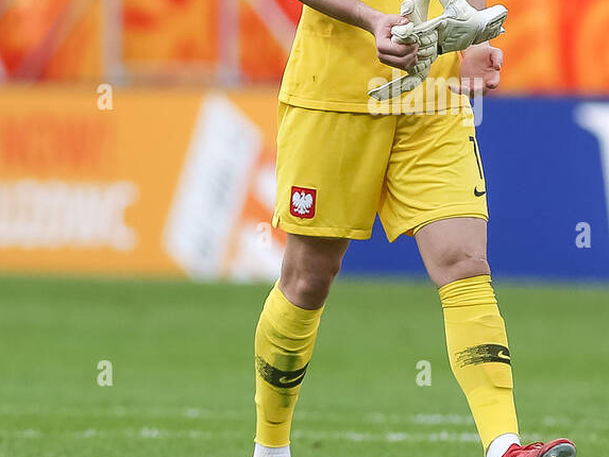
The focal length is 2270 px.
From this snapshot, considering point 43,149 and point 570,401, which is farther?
point 43,149

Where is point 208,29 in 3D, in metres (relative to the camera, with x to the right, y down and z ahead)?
(-0.73, -1.51, 17.25)

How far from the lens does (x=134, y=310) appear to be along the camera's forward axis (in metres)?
14.3

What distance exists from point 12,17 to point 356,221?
1093cm

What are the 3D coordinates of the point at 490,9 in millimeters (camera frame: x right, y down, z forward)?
(559, -660, 6805)

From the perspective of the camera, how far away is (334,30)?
7074 mm

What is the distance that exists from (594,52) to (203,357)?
18.2 ft

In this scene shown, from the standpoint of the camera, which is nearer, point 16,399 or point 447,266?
point 447,266

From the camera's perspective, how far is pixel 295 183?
23.2ft

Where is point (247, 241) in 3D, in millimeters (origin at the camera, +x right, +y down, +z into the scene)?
(-399, 92, 15869)

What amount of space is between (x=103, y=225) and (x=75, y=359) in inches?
172

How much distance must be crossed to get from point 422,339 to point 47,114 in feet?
15.0

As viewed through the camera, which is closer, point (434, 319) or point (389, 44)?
point (389, 44)

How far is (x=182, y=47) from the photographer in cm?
1730

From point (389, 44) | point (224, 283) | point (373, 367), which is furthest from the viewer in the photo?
point (224, 283)

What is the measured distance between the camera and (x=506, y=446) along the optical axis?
22.5 feet

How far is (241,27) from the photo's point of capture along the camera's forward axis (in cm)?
1719

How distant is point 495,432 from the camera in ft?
22.7

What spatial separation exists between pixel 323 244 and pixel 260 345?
46 cm

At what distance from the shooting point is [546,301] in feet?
48.5

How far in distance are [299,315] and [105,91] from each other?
9.31 meters

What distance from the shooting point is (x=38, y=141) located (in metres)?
16.5

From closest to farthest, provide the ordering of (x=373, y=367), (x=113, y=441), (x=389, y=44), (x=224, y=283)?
1. (x=389, y=44)
2. (x=113, y=441)
3. (x=373, y=367)
4. (x=224, y=283)
